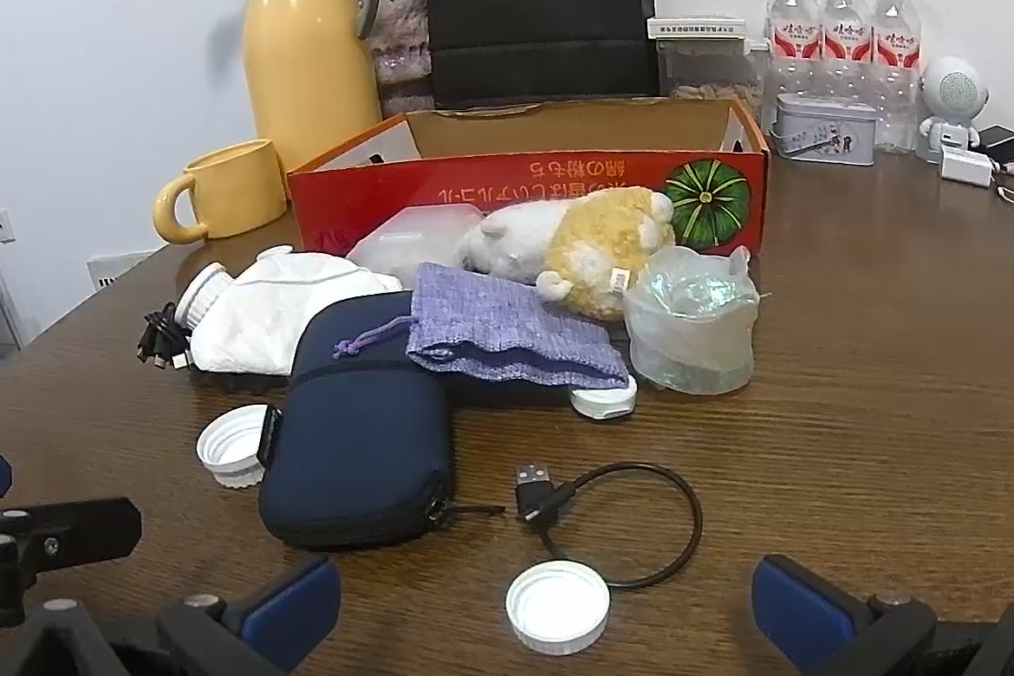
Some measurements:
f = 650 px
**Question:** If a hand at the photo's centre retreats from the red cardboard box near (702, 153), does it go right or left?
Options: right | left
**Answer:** left

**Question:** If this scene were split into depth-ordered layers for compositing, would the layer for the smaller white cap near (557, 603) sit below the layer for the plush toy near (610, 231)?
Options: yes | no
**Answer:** no

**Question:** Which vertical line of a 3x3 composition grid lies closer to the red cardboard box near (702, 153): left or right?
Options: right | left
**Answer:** right

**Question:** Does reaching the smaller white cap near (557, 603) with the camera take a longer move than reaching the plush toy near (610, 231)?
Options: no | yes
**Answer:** no

